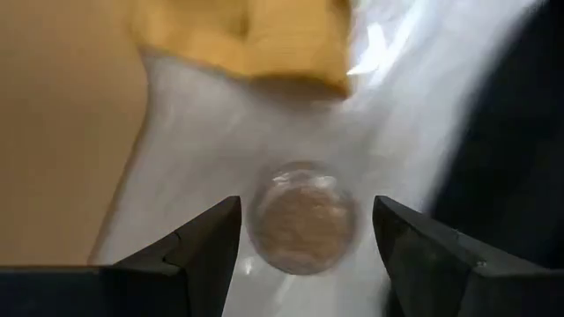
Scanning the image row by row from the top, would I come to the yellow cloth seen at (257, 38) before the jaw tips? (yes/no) Yes.
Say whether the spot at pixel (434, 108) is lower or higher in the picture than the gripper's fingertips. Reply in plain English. In the picture, the spot at pixel (434, 108) appears higher than the gripper's fingertips.
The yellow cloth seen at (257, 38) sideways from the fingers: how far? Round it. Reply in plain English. The lateral move that lines the hand up with the yellow cloth seen at (257, 38) is 2 cm left.
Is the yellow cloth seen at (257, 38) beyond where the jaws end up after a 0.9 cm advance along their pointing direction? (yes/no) Yes
